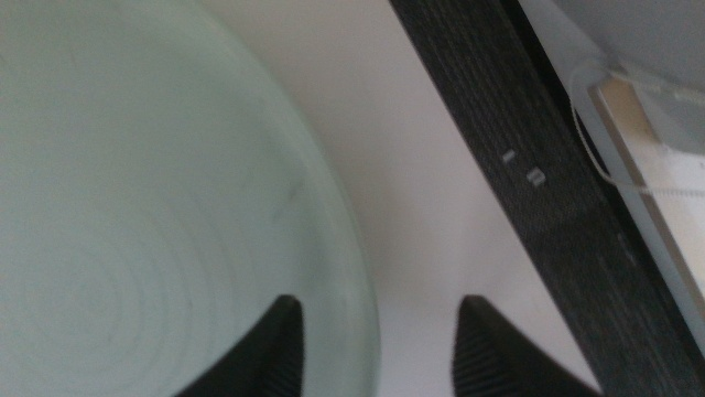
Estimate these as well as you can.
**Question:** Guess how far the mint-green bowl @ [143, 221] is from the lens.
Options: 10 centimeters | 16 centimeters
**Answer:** 16 centimeters

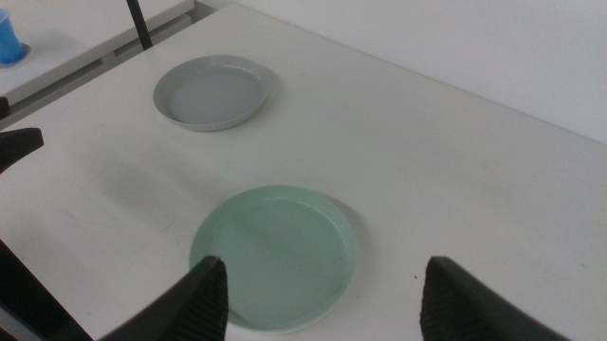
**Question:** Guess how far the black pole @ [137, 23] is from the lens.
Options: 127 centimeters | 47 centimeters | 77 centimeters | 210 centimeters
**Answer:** 77 centimeters

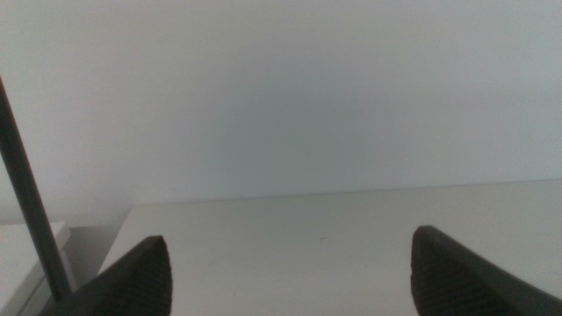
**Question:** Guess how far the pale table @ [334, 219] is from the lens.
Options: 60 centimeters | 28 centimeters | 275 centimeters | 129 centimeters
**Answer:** 60 centimeters

